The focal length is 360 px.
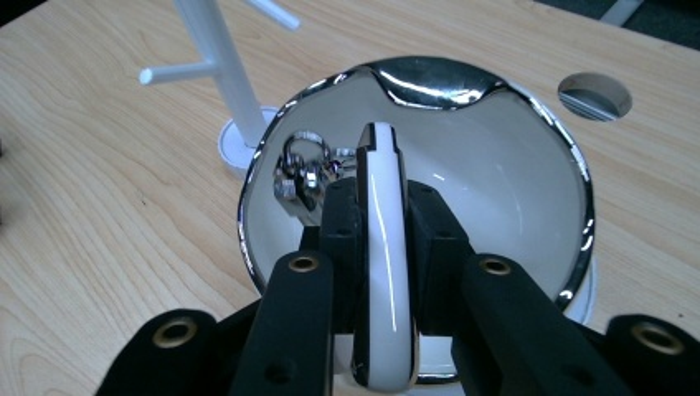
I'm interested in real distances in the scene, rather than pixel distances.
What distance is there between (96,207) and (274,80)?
6.67 inches

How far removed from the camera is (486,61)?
291mm

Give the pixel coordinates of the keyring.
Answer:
(301,174)

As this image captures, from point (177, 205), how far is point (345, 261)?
0.213 m

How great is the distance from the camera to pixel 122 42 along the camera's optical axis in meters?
0.363

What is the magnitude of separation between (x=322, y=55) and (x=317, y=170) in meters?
0.193

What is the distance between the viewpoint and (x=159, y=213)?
0.253 metres

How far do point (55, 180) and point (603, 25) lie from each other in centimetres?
46.2

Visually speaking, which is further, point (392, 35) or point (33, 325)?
point (392, 35)

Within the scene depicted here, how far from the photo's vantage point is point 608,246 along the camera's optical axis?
0.207 m

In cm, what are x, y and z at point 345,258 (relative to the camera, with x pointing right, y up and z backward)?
(-0.1, -1.3, -7.9)

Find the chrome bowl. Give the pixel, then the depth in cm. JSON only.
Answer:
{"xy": [530, 124], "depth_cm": 12.9}

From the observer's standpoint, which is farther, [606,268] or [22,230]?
[22,230]

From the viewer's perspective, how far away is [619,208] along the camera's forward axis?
0.715 ft

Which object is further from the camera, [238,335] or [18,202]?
[18,202]

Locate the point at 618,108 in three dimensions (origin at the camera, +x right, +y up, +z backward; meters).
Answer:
(0.202, 0.067, -0.267)

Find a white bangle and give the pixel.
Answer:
(383,248)

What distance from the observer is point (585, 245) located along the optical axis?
11.7 cm

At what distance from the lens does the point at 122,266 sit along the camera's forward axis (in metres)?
0.235

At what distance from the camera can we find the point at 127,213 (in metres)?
0.256
